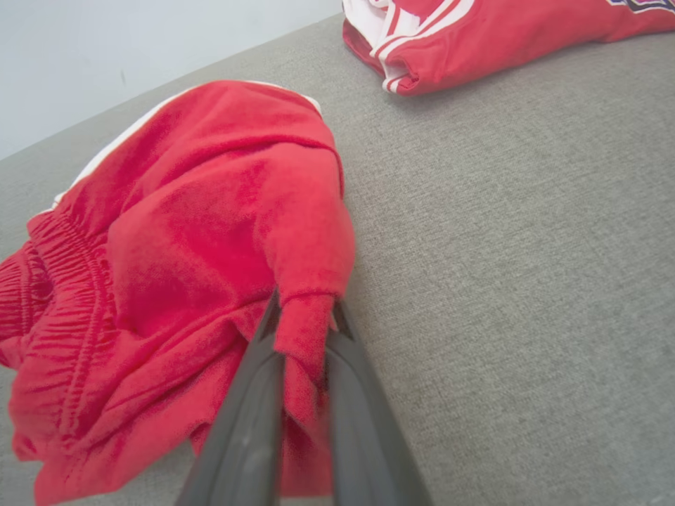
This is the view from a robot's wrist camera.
Guess how far pixel (x=222, y=265) is from the lens. [cm] Format: JSON

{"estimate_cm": 11.3}

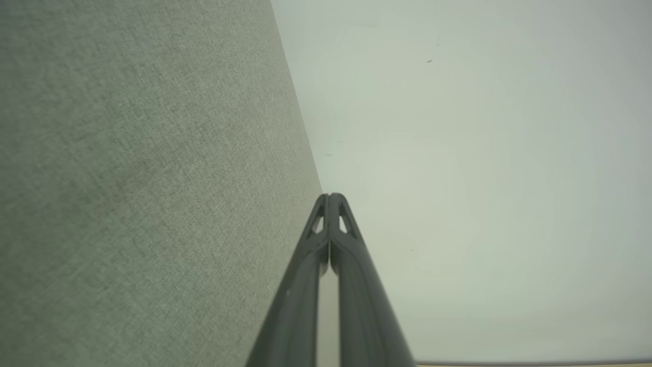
Guess how far pixel (x=218, y=102) is from the lens. [cm] Format: JSON

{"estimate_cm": 22.0}

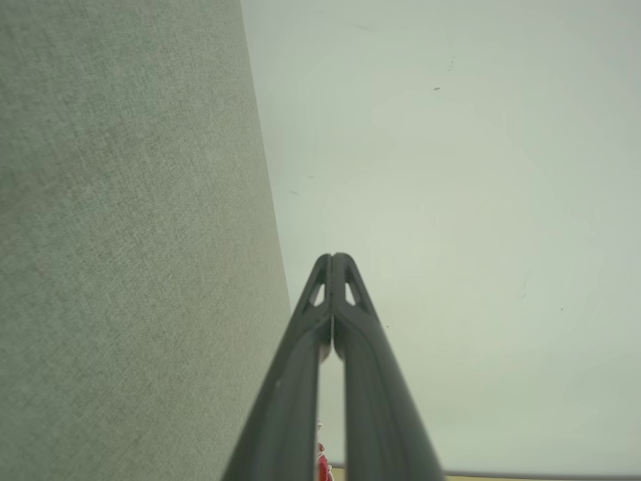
Guess how far pixel (x=127, y=309) is from the lens. [cm] Format: JSON

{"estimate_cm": 19.9}

